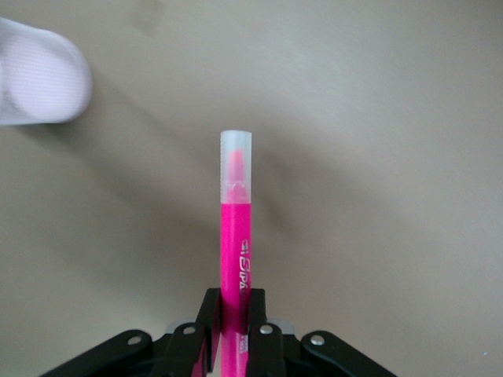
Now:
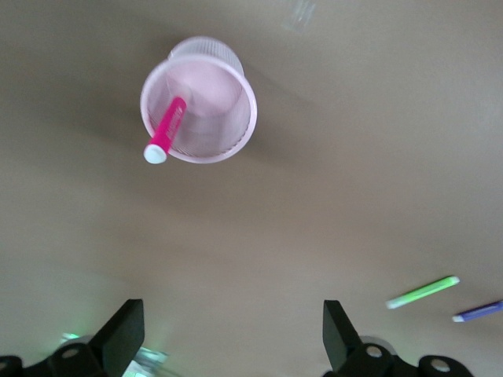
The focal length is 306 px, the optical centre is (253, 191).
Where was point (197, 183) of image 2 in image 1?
[32, 203]
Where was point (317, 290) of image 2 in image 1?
out of view
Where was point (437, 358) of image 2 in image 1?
on the gripper
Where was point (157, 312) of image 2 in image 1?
out of view
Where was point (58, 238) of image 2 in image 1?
out of view
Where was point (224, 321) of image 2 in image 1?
out of view
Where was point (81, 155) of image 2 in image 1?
out of view
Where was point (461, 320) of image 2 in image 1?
out of view
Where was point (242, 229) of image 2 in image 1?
[86, 282]
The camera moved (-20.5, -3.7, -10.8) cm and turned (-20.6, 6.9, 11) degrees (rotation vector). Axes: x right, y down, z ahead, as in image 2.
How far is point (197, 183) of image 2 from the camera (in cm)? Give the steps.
Same point in image 1: (32, 203)
Lens distortion: small
With the camera's turn undone = (32, 203) rotated by (20.6, -6.9, -11) degrees = (-41, 139)
Parallax in x = -41 − 197 = -238 px
Pixels from centre = -41 − 253 = -294 px
Depth = (focal length × move right − pixels from centre × move ahead) ÷ parallax = (306 × (-20.5) − (-294) × (-10.8)) ÷ (-238) = (-6273 − 3175.2) ÷ (-238) = -9448.2 ÷ (-238) = 39.7 cm
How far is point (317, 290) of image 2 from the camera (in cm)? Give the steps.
Same point in image 1: out of view, so can't triangulate
Estimated depth ≈ 56.1 cm
